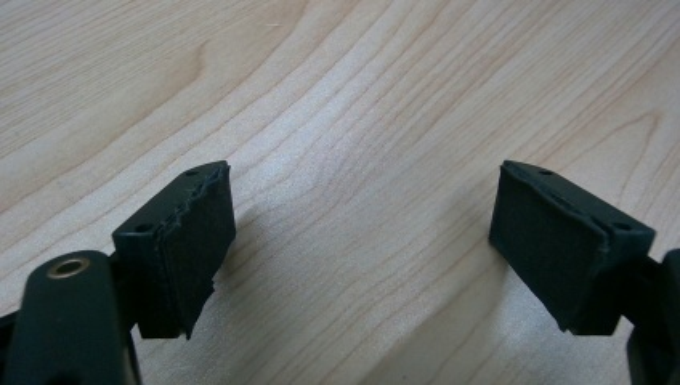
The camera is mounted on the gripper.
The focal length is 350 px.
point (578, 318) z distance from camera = 67 mm
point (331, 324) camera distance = 94 mm
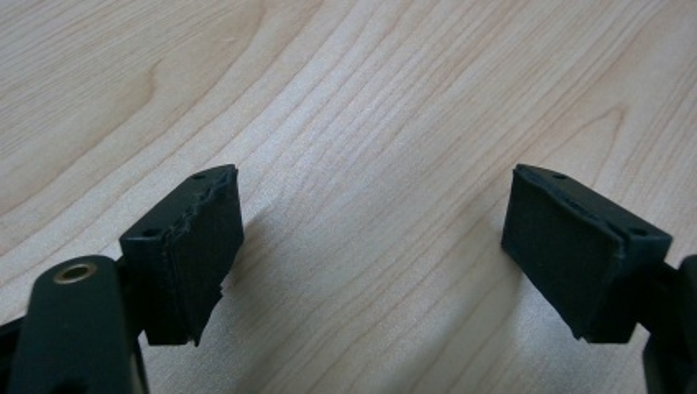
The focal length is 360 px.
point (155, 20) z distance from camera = 142 mm
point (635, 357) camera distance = 90 mm
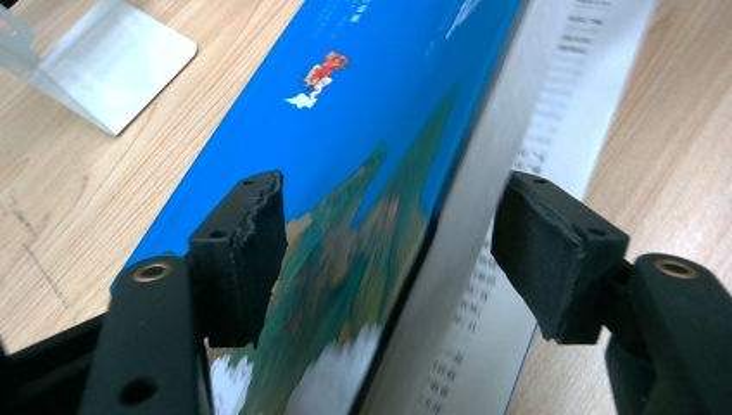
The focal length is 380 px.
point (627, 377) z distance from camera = 66 mm
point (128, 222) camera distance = 219 mm
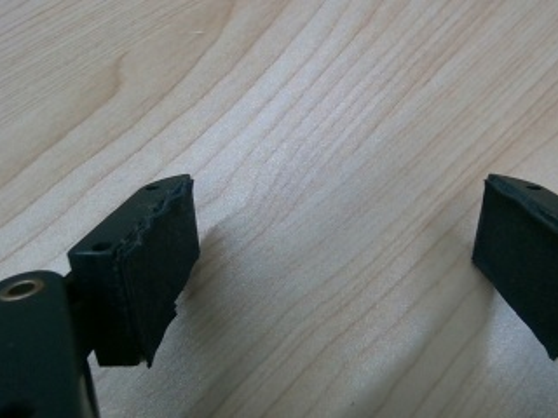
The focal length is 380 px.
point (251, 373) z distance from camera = 93 mm
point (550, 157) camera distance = 111 mm
